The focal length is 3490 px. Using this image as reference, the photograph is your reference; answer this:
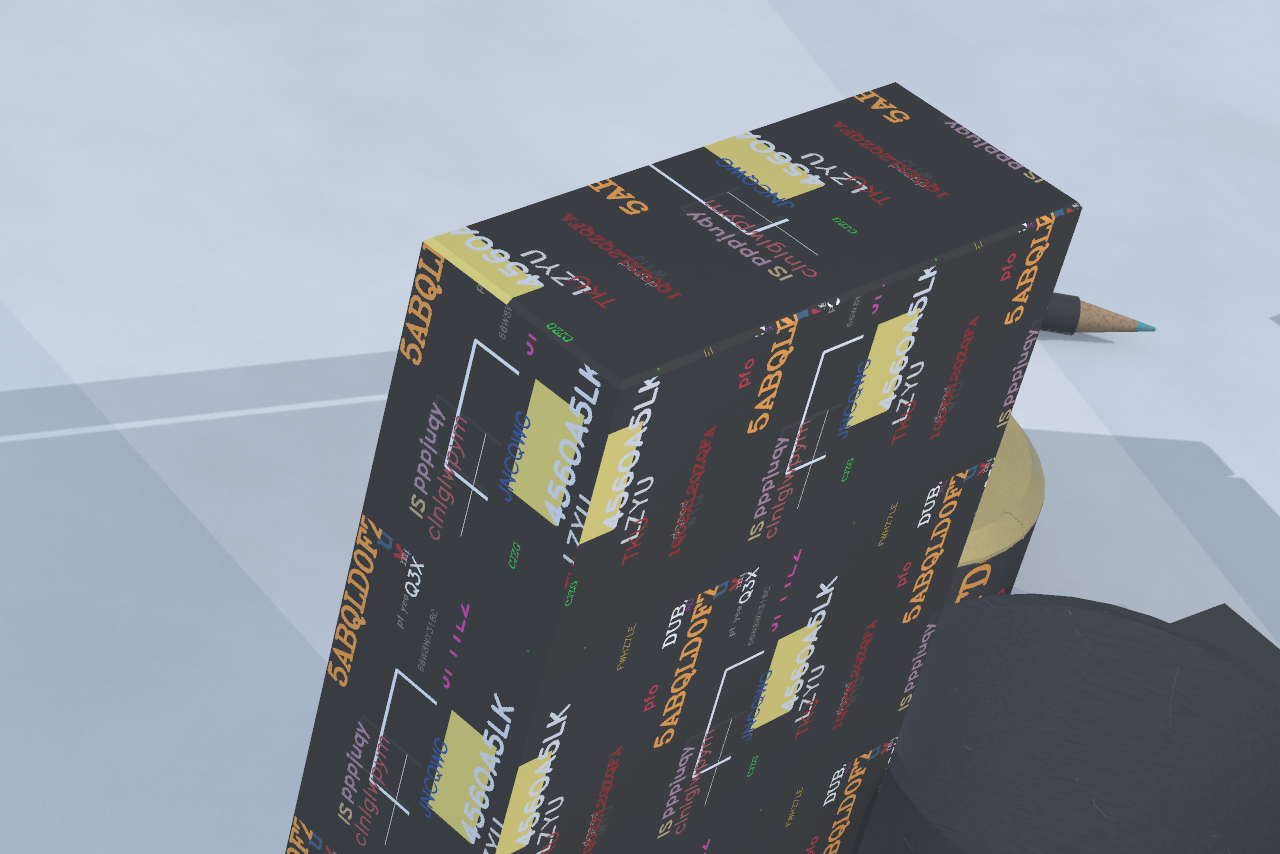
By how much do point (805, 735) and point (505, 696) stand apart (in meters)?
0.076

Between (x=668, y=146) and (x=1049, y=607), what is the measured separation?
30.0cm

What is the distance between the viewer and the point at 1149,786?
609mm

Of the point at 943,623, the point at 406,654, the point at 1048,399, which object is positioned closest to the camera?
the point at 406,654

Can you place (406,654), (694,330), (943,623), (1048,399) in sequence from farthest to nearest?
(1048,399), (943,623), (406,654), (694,330)

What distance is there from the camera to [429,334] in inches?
17.76

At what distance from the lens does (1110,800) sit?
2.013 feet

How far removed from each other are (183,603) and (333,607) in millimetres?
30

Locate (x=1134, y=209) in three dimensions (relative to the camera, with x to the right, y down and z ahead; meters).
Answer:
(0.128, -0.056, 0.901)

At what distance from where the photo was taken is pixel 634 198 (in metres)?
0.466

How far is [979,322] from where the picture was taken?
0.490 meters

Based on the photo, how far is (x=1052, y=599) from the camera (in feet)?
1.966

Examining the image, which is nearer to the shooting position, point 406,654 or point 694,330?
point 694,330

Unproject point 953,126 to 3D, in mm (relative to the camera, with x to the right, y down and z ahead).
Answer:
(45, -43, 502)

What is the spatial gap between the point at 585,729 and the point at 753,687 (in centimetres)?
3.9

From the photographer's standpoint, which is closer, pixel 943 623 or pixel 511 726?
pixel 511 726

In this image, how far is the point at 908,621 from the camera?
0.528 meters

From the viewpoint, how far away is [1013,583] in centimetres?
72.8

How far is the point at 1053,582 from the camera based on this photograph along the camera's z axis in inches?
29.76

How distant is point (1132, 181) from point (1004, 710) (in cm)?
33.3

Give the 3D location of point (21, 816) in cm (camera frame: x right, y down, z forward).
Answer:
(-11.1, 7.0, 62.5)

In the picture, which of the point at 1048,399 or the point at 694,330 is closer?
the point at 694,330
